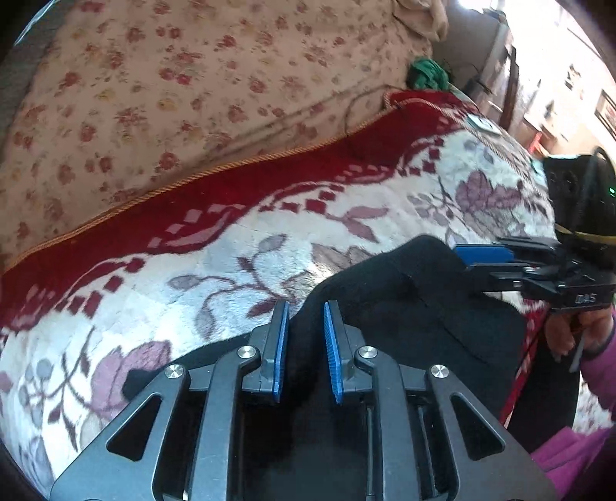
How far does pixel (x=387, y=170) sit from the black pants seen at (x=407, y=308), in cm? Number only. 32.2
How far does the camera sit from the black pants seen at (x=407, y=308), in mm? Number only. 150
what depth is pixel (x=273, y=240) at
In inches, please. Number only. 9.0
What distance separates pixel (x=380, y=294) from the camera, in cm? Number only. 15.1
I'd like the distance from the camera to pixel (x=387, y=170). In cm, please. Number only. 39.8
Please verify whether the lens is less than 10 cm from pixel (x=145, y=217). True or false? false
